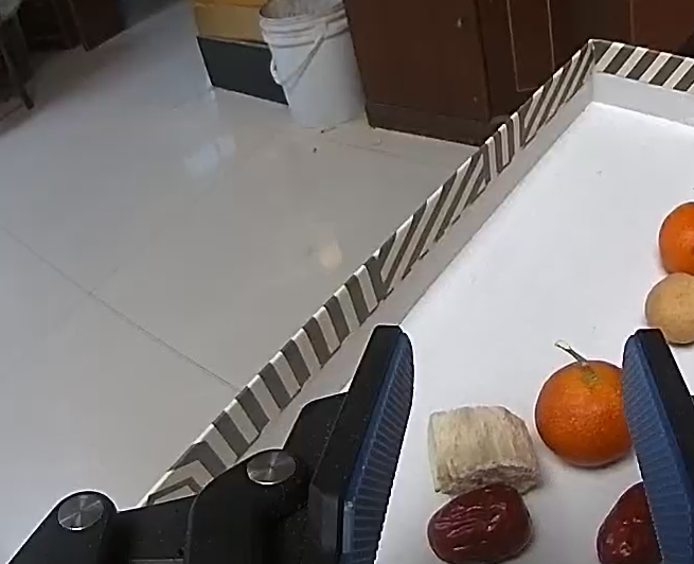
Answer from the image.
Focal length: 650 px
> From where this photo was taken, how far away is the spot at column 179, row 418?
Somewhere near 1274 millimetres.
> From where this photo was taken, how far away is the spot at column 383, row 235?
Somewhere near 1518 millimetres.
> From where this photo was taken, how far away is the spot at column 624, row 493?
Somewhere near 161 millimetres.
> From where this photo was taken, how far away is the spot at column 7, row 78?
Somewhere near 2941 millimetres.
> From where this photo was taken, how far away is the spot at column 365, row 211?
Somewhere near 1599 millimetres.
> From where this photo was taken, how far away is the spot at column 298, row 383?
Somewhere near 201 millimetres.
